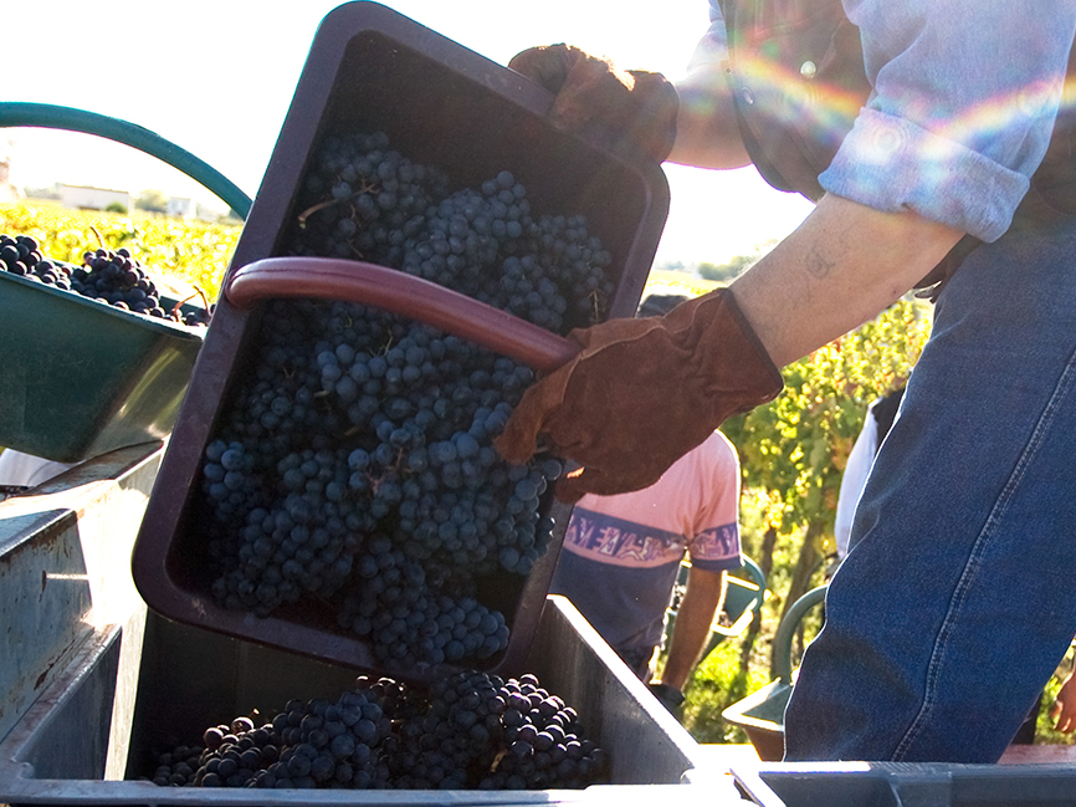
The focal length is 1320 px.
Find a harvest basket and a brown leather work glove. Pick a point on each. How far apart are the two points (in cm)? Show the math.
Harvest basket: pixel (10, 318), depth ≈ 82.4 cm
Brown leather work glove: pixel (642, 393), depth ≈ 70.0 cm
Difference across the image ≈ 38.6 cm
Depth difference = 82.4 − 70.0 = 12.4 cm
Straight-line distance = √(difference across the image² + depth difference²) = √(38.6² + 12.4²) = 40.5 cm
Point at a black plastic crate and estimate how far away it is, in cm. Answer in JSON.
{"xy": [467, 148], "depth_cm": 83.5}
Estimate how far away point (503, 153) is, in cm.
83.0
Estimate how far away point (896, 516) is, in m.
0.793
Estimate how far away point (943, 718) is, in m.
0.776
